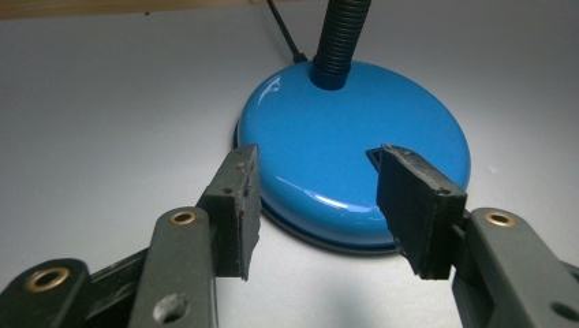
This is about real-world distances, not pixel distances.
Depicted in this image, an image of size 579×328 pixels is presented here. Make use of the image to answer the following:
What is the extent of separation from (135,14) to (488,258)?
333mm

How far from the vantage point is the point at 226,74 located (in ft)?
0.758

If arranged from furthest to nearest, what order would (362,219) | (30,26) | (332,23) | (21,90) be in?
(30,26) → (21,90) → (332,23) → (362,219)

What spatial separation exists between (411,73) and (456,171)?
12.7 centimetres

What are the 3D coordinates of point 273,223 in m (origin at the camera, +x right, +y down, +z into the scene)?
(-0.008, 0.030, 0.153)

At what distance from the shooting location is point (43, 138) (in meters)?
0.176

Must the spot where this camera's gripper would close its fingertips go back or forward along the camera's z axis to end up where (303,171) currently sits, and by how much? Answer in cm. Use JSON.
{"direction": "forward", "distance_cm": 3.6}

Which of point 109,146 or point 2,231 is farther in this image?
point 109,146

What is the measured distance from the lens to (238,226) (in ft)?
0.240

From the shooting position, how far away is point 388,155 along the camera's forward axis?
0.095 metres

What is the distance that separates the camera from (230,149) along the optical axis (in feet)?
0.599

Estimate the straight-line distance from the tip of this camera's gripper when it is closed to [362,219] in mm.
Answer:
41

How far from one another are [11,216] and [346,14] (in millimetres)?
196

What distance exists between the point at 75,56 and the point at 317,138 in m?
0.208

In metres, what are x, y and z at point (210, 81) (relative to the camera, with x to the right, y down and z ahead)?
(-0.059, -0.063, 0.224)

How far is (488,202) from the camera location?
17.2cm

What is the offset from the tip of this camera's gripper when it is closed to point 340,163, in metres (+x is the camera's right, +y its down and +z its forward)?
(0.016, -0.002, 0.039)

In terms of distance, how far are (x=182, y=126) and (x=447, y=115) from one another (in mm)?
167

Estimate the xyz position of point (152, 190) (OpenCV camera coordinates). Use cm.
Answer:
(-7.4, 1.4, 16.0)

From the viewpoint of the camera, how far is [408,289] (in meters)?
0.137

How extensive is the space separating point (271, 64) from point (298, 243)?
0.156 meters

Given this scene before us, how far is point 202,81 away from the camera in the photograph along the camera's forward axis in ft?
0.731

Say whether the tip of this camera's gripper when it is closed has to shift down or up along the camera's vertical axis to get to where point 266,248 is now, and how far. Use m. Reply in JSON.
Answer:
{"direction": "down", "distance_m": 0.039}

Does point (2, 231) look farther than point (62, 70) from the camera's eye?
No

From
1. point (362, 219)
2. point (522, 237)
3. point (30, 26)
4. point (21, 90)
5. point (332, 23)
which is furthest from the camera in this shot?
point (30, 26)

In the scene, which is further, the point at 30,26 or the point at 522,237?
the point at 30,26

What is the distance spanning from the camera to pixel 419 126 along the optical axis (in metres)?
0.172
